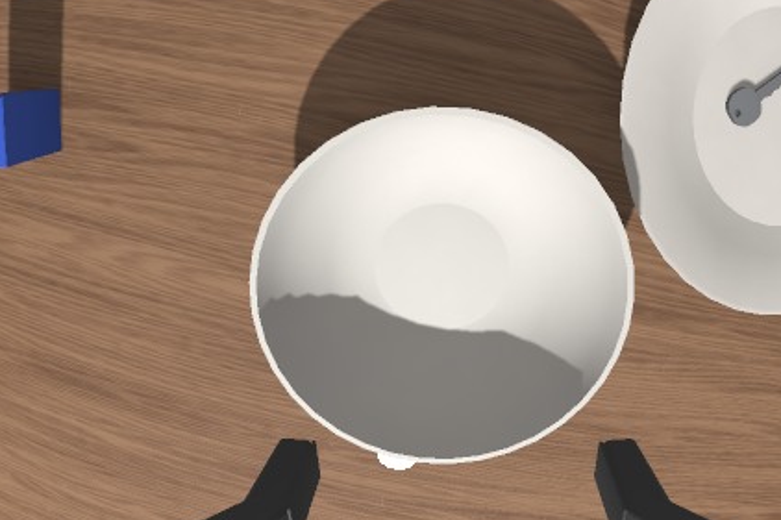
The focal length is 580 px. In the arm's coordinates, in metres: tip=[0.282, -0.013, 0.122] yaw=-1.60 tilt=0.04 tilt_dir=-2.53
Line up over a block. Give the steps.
Block: pixel (6, 128)
Spot straight below the gripper: (449, 266)
Error right in the picture ~ -0.209 m
Error up in the picture ~ 0.082 m
Picture right, in the arm's axes = (cos(yaw), sin(yaw)) = (cos(-1.60), sin(-1.60)) = (-0.029, -1.000)
Picture up, in the arm's axes = (-sin(yaw), cos(yaw)) = (1.000, -0.029)
Move = error right * picture right + error up * picture up = -0.209 * (-0.029, -1.000) + 0.082 * (1.000, -0.029) = (0.088, 0.207) m
New position = tip + move = (0.282, -0.013) + (0.088, 0.207) = (0.370, 0.194) m
Distance to move = sqrt(0.088**2 + 0.207**2) = 0.225 m
Lined up before the move (within 0.02 m)? 0.225 >= 0.02, so no
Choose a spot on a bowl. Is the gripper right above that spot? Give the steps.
Bowl: pixel (441, 285)
Spot straight below the gripper: (449, 266)
Error right in the picture ~ -0.004 m
Error up in the picture ~ -0.010 m
Picture right, in the arm's axes = (cos(yaw), sin(yaw)) = (cos(-1.60), sin(-1.60)) = (-0.029, -1.000)
Picture up, in the arm's axes = (-sin(yaw), cos(yaw)) = (1.000, -0.029)
Move = error right * picture right + error up * picture up = -0.004 * (-0.029, -1.000) + (-0.010) * (1.000, -0.029) = (-0.010, 0.004) m
New position = tip + move = (0.282, -0.013) + (-0.010, 0.004) = (0.272, -0.009) m
Distance to move = sqrt((-0.010)**2 + 0.004**2) = 0.011 m
Lined up (within 0.02 m)? 0.011 < 0.02, so yes
